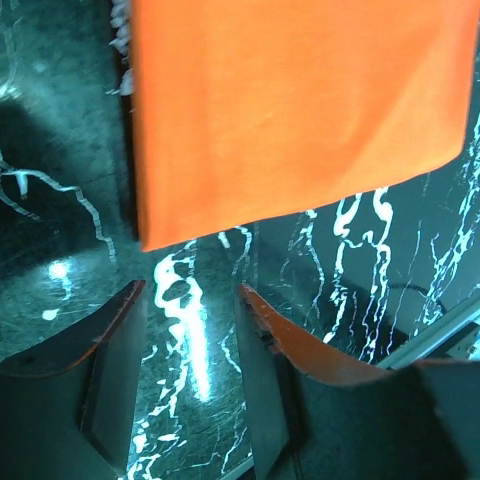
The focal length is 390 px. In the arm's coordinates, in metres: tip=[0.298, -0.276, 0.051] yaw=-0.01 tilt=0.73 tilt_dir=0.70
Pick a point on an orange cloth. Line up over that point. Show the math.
Orange cloth: at (279, 107)
Where the gripper would land: (143, 256)
Gap right in the picture ~ 0.060 m
Gap up in the picture ~ 0.065 m
Picture right, in the arm's axes = (cos(yaw), sin(yaw)) = (cos(-0.01), sin(-0.01)) = (1.000, -0.010)
Picture up, in the arm's axes = (-sin(yaw), cos(yaw)) = (0.010, 1.000)
Move = gap right * picture right + gap up * picture up = 0.060 * (1.000, -0.010) + 0.065 * (0.010, 1.000) = (0.061, 0.064) m
Goal = tip + move = (0.298, -0.276) + (0.061, 0.064) = (0.359, -0.212) m
Length of the move = sqrt(0.061**2 + 0.064**2) = 0.088 m
Lined up already (within 0.02 m)? 0.088 >= 0.02, so no
